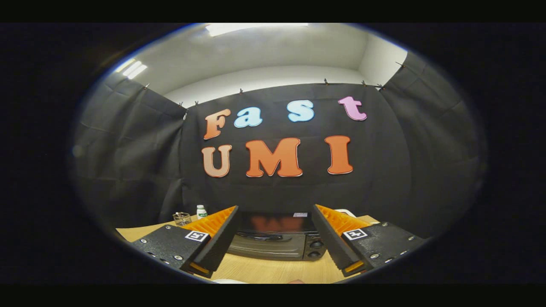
Tell me which of the point at (369, 157) and the point at (211, 161) sits nearer to the lens. Tell me briefly.
Looks like the point at (369, 157).
Tell me which of the point at (209, 117) and the point at (160, 153) sits nearer to the lens. Tell me briefly.
Looks like the point at (160, 153).
Tell me which of the point at (271, 257) and the point at (166, 201) sits nearer to the lens. Tell me briefly.
Looks like the point at (271, 257).
Please tell me the depth of the point at (220, 182) as seen from the camera. No need to be exact. Tell me briefly.
113 centimetres from the camera.
What is the distance between the point at (369, 157) and the point at (211, 161), measured point to point? No need to be exact. Tell me briefly.
Estimated: 136 centimetres.
